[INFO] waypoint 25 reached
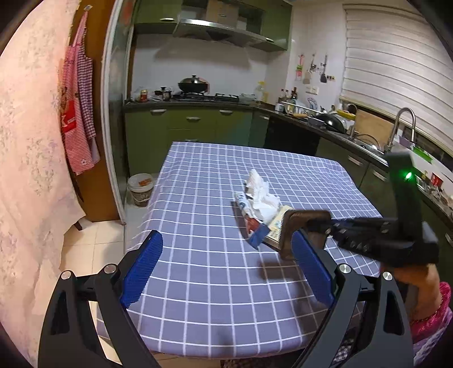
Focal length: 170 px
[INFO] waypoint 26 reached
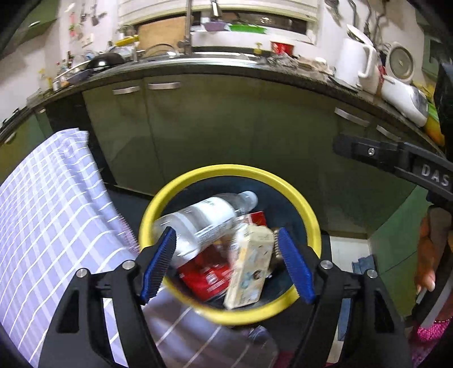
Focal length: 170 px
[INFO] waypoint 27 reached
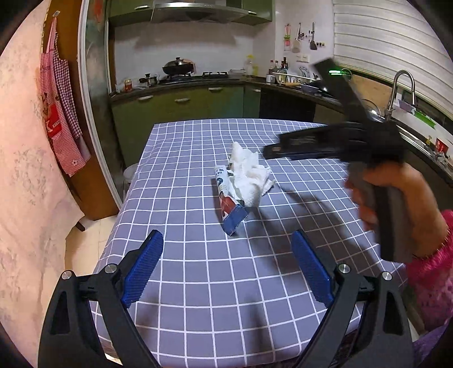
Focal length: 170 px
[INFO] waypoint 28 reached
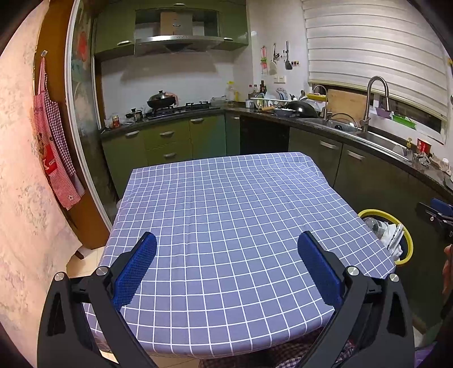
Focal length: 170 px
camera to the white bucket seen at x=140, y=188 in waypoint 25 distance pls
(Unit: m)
1.29 m
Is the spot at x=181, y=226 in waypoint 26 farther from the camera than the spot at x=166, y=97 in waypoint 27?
no
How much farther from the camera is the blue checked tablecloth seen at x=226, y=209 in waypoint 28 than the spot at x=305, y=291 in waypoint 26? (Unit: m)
0.34 m
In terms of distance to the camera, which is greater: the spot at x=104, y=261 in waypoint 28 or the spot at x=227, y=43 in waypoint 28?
the spot at x=227, y=43 in waypoint 28
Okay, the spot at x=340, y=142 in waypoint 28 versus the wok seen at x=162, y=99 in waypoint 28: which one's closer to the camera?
the spot at x=340, y=142 in waypoint 28
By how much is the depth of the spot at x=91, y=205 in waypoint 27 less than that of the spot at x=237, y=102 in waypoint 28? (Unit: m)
1.13 m
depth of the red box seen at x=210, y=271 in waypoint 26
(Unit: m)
0.22 m
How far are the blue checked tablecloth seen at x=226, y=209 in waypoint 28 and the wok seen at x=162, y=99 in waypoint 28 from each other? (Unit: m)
1.58 m
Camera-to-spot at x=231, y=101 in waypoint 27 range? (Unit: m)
1.57 m
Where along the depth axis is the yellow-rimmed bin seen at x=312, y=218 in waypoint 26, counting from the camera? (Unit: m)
0.22 m
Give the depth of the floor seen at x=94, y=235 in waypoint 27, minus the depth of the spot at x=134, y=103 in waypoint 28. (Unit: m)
-0.68 m
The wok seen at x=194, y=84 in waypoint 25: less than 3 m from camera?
yes
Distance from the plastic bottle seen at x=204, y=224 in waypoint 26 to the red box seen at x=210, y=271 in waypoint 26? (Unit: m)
0.08 m
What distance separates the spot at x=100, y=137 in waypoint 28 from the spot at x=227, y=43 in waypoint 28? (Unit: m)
1.73 m
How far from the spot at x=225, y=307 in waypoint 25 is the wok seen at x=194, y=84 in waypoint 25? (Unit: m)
1.76 m
